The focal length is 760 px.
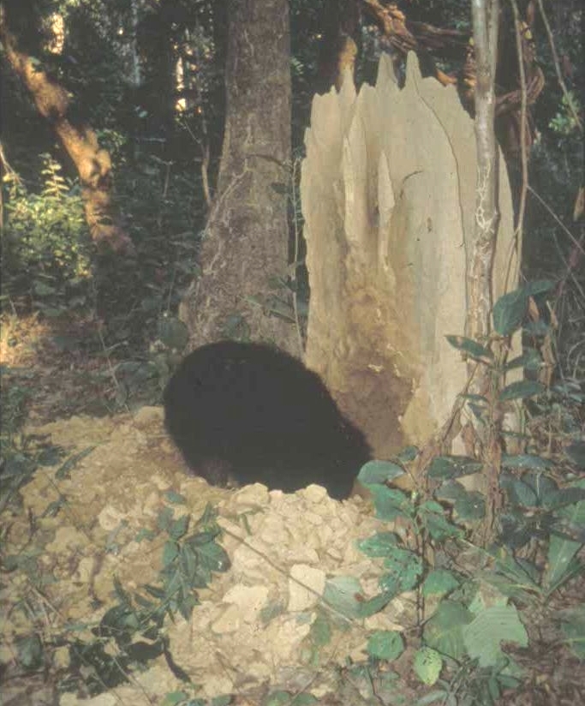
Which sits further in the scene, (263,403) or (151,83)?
(151,83)

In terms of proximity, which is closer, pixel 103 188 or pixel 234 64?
pixel 234 64

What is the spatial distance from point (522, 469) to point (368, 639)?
2.36 feet

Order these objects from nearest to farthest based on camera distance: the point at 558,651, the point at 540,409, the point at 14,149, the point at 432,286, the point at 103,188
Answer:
the point at 558,651 → the point at 432,286 → the point at 540,409 → the point at 103,188 → the point at 14,149

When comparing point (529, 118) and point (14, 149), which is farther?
point (14, 149)

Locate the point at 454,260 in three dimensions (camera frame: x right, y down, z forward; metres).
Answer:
(0.53, -0.30, 2.49)

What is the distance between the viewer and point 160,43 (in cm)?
524

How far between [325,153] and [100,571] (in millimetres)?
1654

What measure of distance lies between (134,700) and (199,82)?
4.29m

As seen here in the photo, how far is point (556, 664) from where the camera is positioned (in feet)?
6.76

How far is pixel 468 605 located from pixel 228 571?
758mm

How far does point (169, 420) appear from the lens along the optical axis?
3.29 metres

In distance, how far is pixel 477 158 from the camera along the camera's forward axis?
2.33 metres

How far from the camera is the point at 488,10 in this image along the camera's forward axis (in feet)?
7.32

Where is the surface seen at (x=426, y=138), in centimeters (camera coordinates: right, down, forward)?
(43, -69, 245)

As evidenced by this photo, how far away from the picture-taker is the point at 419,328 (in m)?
2.62

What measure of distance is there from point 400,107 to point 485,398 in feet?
3.31

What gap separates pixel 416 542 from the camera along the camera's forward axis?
2.28 m

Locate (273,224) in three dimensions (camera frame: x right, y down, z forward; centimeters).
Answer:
(-8, -57, 338)

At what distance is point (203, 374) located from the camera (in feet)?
11.1

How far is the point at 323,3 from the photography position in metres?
4.66

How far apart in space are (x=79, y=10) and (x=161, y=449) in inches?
181

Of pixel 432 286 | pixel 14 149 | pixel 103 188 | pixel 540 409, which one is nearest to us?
pixel 432 286
